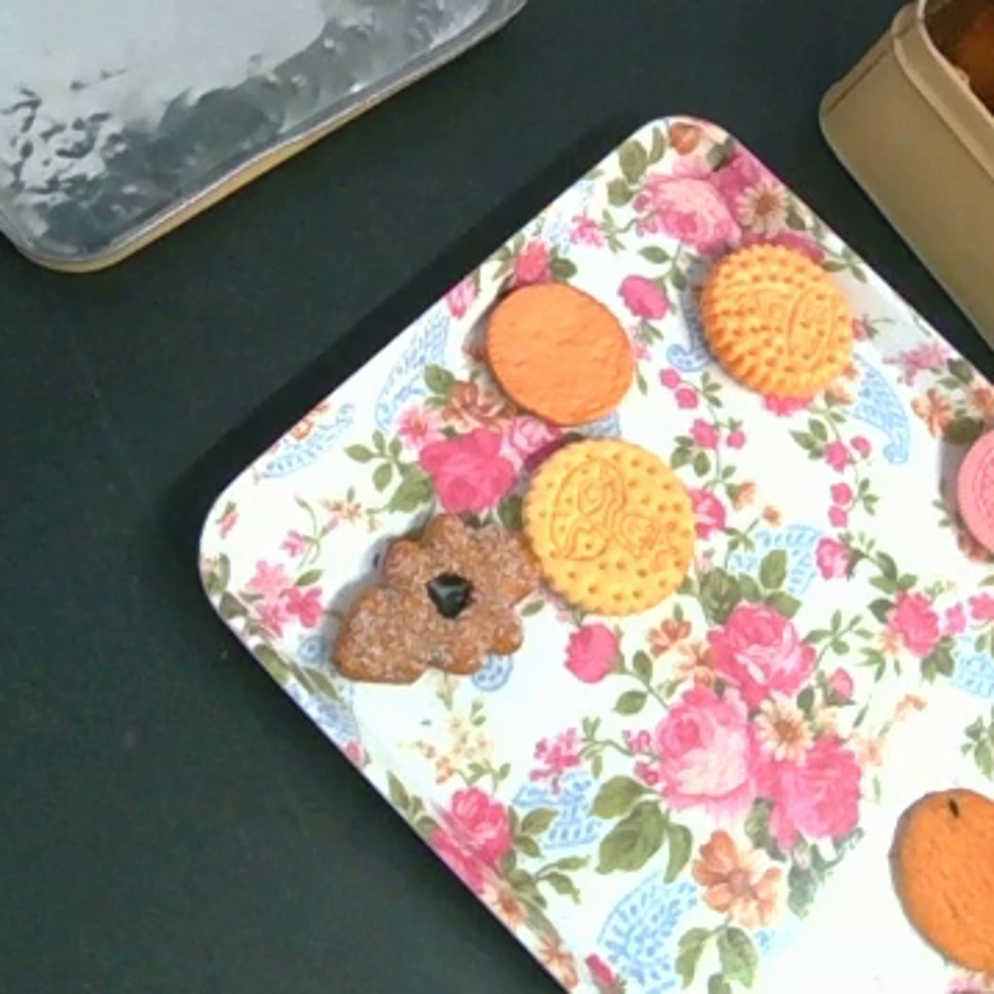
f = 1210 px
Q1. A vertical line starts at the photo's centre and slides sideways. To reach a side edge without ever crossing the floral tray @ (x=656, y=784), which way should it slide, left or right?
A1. Left

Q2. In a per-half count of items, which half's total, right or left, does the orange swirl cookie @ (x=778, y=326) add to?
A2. Right

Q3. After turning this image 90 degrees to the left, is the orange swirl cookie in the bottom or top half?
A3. Top

